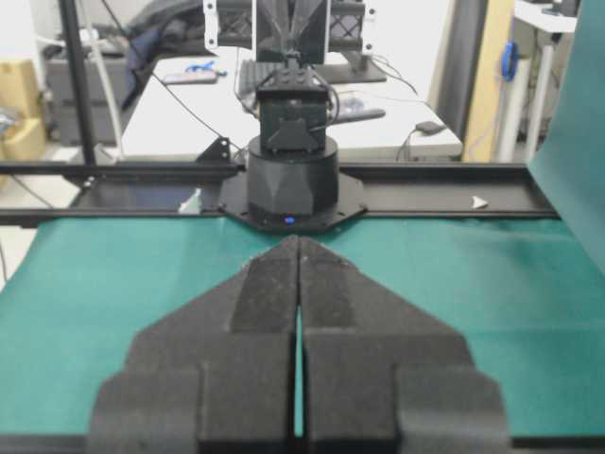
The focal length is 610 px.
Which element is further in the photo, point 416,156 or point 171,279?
point 416,156

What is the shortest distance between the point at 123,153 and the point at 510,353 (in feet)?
2.329

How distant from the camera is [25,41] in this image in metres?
3.287

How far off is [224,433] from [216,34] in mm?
662

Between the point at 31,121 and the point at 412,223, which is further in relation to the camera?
the point at 31,121

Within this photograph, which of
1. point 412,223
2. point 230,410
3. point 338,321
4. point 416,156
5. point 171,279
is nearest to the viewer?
point 230,410

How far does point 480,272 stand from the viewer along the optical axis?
2.360ft

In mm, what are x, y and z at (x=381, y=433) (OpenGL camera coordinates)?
(11, -25, -78)

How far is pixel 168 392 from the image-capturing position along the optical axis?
8.0 cm

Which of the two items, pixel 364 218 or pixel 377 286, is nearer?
pixel 377 286

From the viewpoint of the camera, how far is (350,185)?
0.869 metres

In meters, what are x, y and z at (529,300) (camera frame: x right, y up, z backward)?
(0.253, -0.070, -0.673)

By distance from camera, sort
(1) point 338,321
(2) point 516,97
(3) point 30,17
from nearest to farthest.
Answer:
(1) point 338,321, (2) point 516,97, (3) point 30,17

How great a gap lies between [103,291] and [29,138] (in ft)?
9.390

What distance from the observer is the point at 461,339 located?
0.095 meters

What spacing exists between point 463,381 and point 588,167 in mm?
695

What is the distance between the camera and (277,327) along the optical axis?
0.330 feet

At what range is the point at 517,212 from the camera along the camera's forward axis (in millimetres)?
848

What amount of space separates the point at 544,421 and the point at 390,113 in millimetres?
852

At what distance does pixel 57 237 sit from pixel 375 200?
16.95 inches

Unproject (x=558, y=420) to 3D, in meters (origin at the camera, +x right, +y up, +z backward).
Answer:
(0.219, -0.156, -0.518)

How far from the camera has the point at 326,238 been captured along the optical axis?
782mm

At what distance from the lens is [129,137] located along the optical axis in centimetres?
111.1
